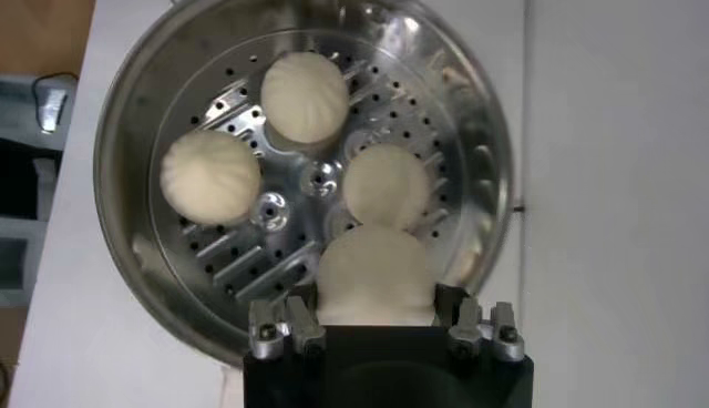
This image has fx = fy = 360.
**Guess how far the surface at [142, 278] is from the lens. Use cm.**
I'd say 23.1 cm.

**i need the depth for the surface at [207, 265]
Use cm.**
I'd say 30.5 cm.

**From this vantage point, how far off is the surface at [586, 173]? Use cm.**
About 40.8 cm from the camera.

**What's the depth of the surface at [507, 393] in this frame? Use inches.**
Roughly 5.1 in from the viewpoint.

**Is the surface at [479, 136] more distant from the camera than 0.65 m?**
No

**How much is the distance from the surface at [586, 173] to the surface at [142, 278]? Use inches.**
It's about 17.4 in.

